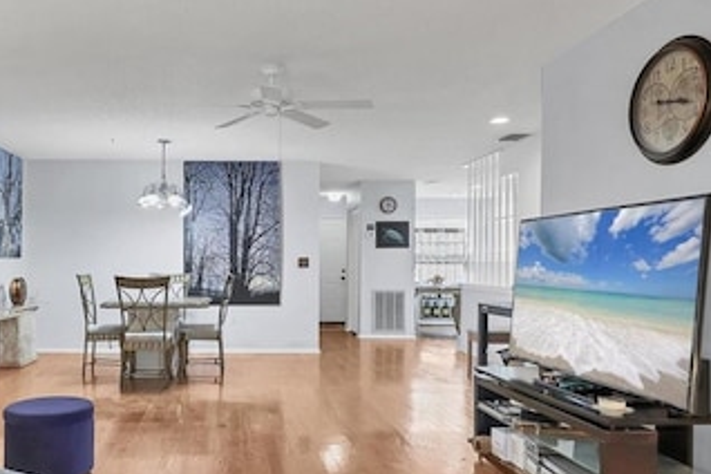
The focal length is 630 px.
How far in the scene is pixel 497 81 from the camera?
486 centimetres

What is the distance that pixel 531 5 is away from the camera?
137 inches

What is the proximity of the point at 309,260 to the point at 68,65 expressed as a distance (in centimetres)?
477

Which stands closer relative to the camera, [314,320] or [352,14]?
[352,14]

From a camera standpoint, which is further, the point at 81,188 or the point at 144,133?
the point at 81,188

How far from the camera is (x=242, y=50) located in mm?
3846

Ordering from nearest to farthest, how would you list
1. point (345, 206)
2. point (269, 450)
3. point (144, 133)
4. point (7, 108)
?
1. point (269, 450)
2. point (7, 108)
3. point (144, 133)
4. point (345, 206)

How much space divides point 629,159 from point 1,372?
6.06m

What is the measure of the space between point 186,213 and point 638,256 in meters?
5.85

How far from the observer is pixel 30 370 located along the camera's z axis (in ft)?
20.9

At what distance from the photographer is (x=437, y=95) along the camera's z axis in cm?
514

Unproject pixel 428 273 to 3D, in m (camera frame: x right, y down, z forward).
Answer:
(1.19, 0.66, 11.72)

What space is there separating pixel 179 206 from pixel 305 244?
6.34 feet

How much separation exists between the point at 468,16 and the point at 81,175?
5910 mm

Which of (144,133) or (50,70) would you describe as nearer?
(50,70)

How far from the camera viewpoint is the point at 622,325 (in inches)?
124

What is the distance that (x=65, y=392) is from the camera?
5.34 m

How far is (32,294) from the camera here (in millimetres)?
7546

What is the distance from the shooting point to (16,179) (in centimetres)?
716

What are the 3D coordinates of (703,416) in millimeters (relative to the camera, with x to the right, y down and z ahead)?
(1382, 741, 2909)

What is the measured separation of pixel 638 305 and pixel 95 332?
4.74 m

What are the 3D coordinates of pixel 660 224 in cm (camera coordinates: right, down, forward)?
(126, -5, 300)

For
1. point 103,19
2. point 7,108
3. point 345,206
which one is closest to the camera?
point 103,19
